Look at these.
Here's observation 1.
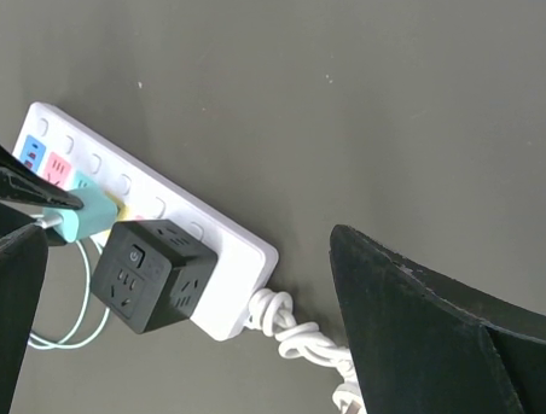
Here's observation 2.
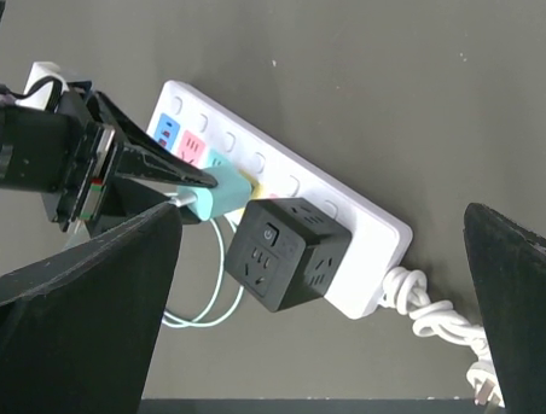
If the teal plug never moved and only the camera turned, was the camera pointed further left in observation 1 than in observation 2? no
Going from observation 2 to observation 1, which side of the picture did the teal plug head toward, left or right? left
